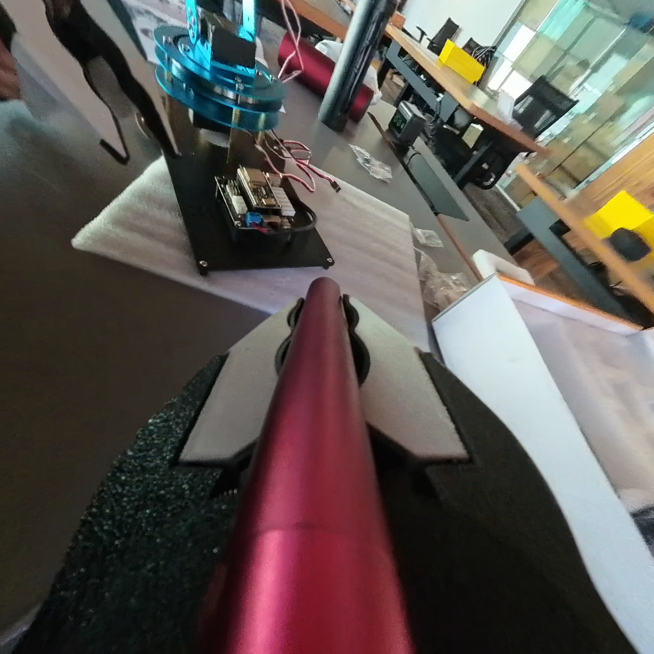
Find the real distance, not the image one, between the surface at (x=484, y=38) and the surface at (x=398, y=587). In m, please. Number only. 6.339
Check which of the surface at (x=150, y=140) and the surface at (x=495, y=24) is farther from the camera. surface at (x=495, y=24)
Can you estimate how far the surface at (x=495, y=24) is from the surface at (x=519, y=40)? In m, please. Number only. 0.517
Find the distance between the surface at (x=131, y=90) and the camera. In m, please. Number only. 0.197
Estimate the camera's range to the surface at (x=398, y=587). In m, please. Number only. 0.041
